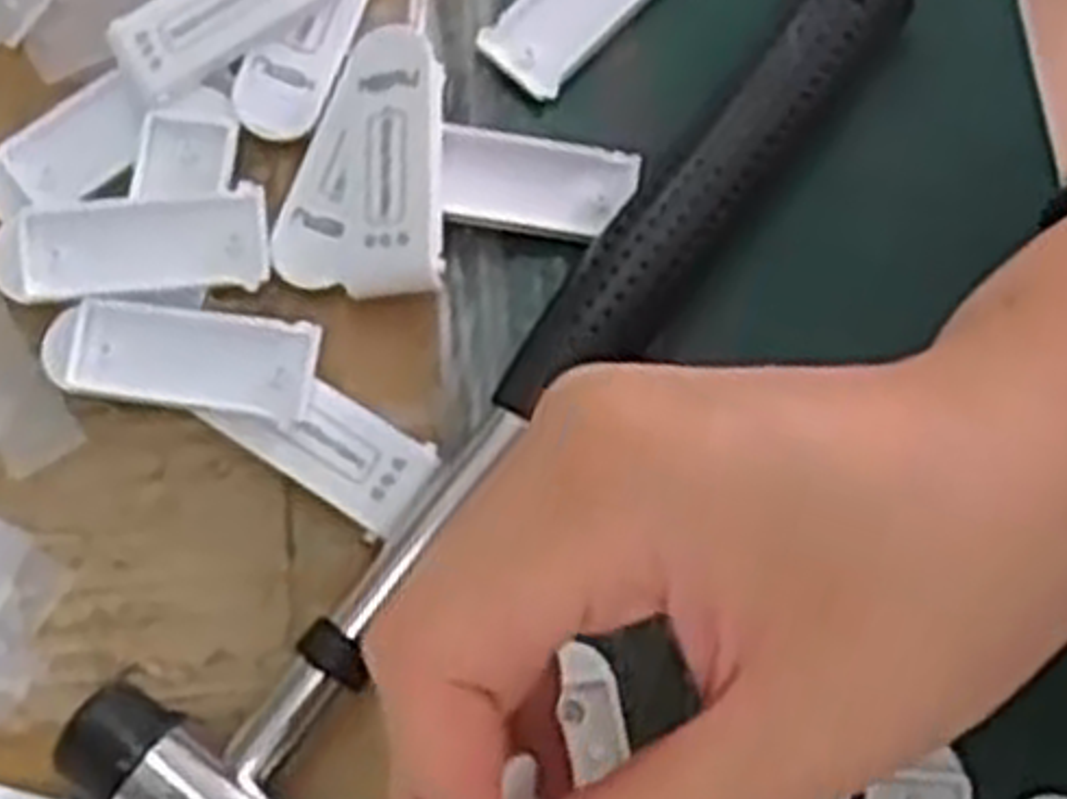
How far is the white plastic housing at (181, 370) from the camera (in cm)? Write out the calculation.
Opposite edges: (42, 340), (314, 379)
Actual size ≈ 5.6 cm
Size in the image = √((314 - 42)² + (379 - 340)²) = 275 px
Focal length ≈ 1680 px
Depth = focal length × actual size / size in the image = 1680 × 5.6 / 275 = 34.2 cm
